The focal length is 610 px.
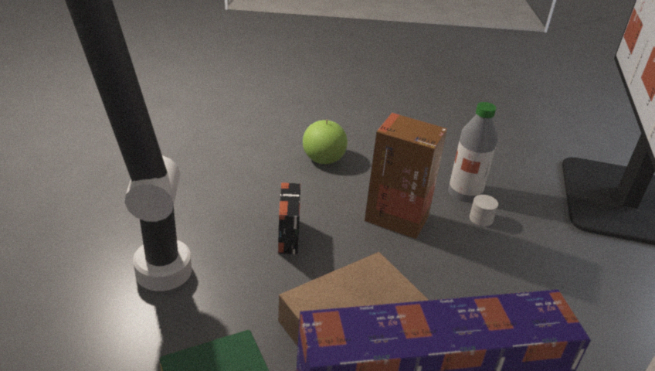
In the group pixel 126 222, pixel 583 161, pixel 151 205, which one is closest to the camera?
pixel 151 205

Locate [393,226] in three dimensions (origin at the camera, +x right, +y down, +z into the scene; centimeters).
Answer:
(10.4, 6.5, 97.0)

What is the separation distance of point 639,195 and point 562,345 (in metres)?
0.697

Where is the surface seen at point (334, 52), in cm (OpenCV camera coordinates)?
(1.8, -32.5, 150.6)

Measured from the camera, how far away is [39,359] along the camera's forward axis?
29.01 inches

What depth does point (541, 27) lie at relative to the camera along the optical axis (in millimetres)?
1722

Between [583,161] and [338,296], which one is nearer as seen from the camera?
[338,296]

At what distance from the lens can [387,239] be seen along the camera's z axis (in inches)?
37.74

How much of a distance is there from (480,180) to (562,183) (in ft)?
0.637

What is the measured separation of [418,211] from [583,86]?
2.451 feet

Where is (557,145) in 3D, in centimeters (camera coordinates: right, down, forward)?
(45.8, -7.9, 122.3)

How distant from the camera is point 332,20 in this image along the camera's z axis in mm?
1677

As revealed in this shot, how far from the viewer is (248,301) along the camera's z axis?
83.4 centimetres

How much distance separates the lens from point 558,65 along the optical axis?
5.051 feet

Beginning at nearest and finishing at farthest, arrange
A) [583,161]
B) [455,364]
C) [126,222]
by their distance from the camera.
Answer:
[455,364], [126,222], [583,161]

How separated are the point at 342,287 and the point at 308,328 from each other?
0.360 m

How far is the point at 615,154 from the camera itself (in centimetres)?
121.0

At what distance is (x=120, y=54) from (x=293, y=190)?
13.72 inches

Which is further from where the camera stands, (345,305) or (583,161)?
(583,161)

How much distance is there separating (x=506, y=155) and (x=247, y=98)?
53.9 cm

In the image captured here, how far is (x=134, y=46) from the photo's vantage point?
1456mm

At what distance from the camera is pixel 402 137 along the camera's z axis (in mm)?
880

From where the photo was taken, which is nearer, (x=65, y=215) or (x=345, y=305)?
(x=345, y=305)
